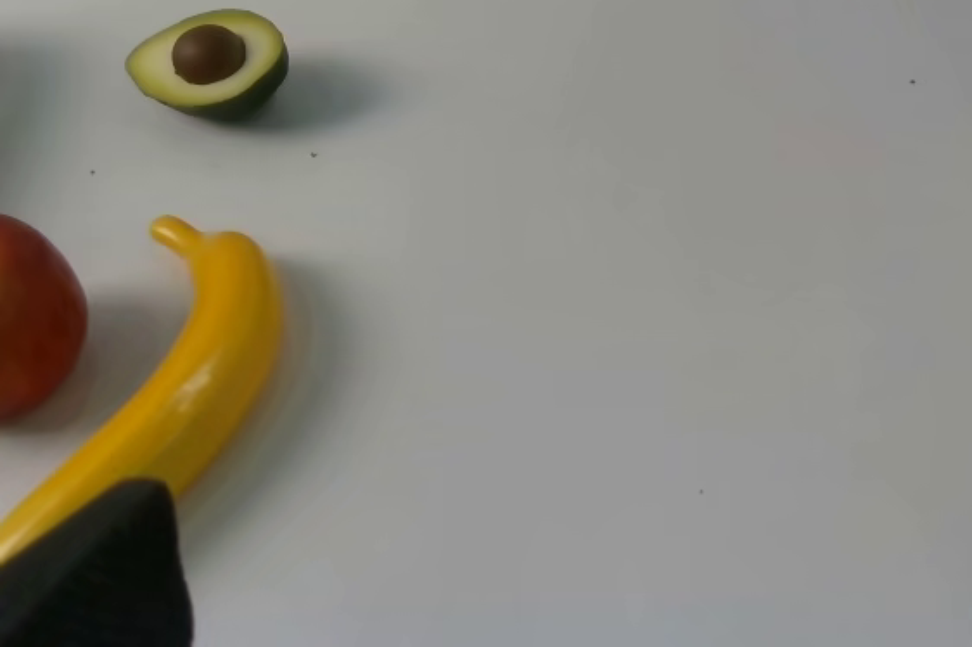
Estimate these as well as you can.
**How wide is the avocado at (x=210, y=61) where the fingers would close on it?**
3.2 in

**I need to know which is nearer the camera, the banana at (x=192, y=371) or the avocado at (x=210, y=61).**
The banana

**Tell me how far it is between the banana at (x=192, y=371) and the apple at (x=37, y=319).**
2.5 in

